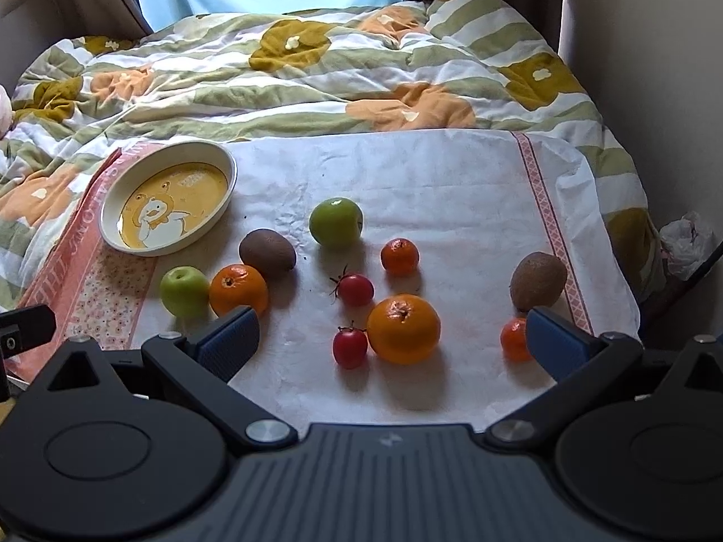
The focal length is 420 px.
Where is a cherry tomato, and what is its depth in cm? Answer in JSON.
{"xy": [350, 342], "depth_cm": 34.5}
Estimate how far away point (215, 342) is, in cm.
10.1
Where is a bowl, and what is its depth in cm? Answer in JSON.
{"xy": [166, 201], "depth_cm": 49.7}
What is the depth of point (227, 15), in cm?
126.4
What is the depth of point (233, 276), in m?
0.37
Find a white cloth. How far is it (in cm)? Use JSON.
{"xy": [453, 191], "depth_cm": 49.7}
